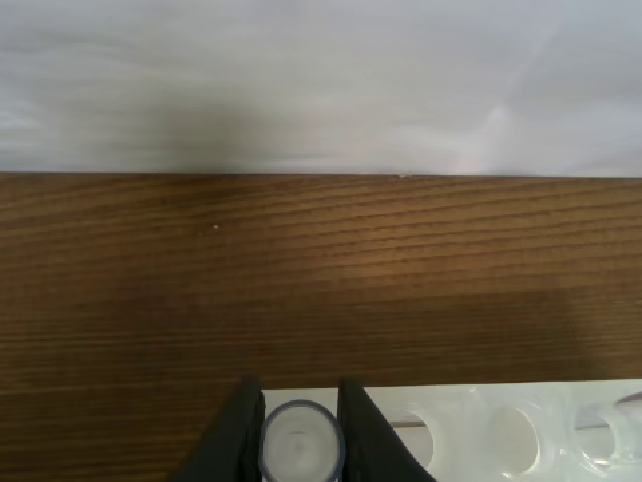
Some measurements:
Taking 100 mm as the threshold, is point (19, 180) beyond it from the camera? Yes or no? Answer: yes
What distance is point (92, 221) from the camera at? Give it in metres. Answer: 0.243 m
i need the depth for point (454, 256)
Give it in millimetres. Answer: 256 mm
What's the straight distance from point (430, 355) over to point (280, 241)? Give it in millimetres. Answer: 102 mm
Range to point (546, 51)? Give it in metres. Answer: 0.208 m
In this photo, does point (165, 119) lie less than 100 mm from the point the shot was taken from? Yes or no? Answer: no
